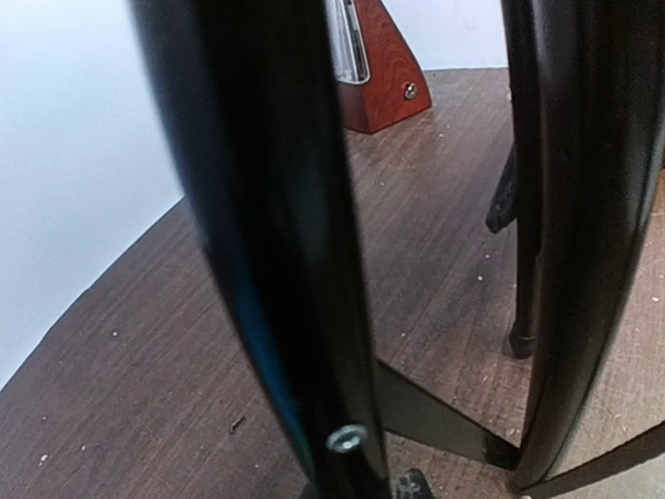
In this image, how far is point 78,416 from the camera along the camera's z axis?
283mm

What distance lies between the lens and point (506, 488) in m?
0.154

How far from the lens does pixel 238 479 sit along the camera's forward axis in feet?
0.667

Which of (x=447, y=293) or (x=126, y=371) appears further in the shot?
(x=126, y=371)

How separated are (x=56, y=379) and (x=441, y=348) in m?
0.363

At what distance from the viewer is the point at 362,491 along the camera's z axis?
5.9 cm

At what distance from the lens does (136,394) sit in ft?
0.924

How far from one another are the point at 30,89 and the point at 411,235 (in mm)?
470

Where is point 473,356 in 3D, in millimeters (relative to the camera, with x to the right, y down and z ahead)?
(80, 61, 217)

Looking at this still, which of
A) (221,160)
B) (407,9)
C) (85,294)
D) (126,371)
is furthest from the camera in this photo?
(407,9)

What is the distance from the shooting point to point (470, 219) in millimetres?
310

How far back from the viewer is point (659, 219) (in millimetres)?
238

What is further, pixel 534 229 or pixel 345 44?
pixel 345 44

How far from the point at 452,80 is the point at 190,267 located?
0.462 meters

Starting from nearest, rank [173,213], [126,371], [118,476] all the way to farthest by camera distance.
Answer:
1. [118,476]
2. [126,371]
3. [173,213]

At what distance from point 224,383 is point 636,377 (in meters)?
0.256

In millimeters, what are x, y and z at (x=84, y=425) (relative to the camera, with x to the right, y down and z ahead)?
(-208, 140, 273)

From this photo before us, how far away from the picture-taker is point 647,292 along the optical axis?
0.201 metres

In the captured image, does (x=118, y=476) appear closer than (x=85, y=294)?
Yes

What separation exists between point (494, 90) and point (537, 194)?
0.455 metres

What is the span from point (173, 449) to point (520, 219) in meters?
0.243

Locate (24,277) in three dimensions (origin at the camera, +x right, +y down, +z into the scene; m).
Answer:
(-0.374, 0.027, 0.400)

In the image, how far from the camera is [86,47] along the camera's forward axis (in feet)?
1.384
